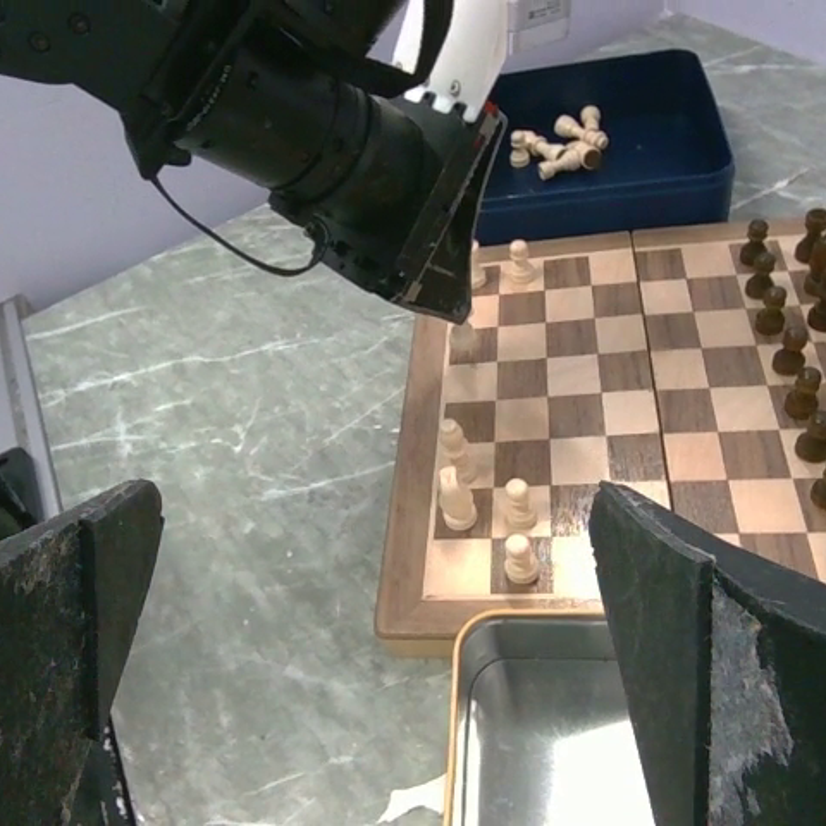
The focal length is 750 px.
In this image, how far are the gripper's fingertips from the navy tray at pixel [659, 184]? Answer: Something like 410 millimetres.
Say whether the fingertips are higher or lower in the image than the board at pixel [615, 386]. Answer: In the image, the fingertips appear lower than the board at pixel [615, 386].
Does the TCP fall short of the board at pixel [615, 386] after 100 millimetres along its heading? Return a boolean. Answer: True
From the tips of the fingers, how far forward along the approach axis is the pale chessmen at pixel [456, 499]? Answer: 120 millimetres along the approach axis.
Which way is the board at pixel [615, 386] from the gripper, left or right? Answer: right
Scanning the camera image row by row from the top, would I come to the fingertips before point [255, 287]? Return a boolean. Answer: False.
